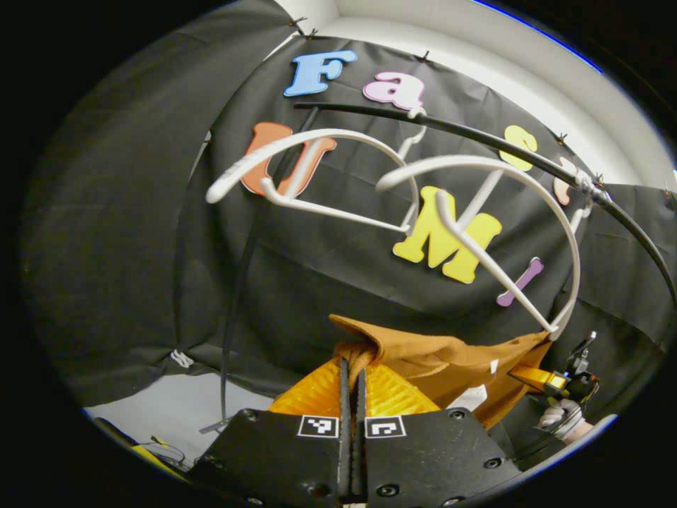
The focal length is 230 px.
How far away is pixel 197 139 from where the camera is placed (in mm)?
566

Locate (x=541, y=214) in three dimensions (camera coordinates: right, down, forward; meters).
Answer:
(0.770, -0.179, 0.591)

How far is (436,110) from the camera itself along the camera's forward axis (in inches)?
22.34

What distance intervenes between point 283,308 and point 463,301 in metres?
0.608

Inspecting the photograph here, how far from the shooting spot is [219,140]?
0.626 meters

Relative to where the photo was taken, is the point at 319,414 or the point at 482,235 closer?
the point at 319,414

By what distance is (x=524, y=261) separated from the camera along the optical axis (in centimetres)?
63.5

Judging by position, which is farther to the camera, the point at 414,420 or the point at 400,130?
the point at 400,130

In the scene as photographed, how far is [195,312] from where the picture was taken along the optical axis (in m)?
0.791

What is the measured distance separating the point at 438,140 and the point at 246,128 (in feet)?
2.128

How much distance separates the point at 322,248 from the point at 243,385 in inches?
35.50

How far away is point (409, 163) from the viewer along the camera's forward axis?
62.0 centimetres

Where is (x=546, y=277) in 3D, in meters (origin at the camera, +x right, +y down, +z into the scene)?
(0.857, 0.108, 0.636)

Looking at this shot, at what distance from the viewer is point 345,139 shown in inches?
24.53

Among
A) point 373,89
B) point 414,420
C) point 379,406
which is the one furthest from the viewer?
point 373,89

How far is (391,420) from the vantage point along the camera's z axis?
62mm

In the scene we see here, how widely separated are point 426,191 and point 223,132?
735 millimetres

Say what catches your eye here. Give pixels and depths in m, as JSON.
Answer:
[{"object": "curved black rail", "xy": [484, 137], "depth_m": 0.165}, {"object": "brown cloth garment", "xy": [441, 360], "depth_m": 0.155}]
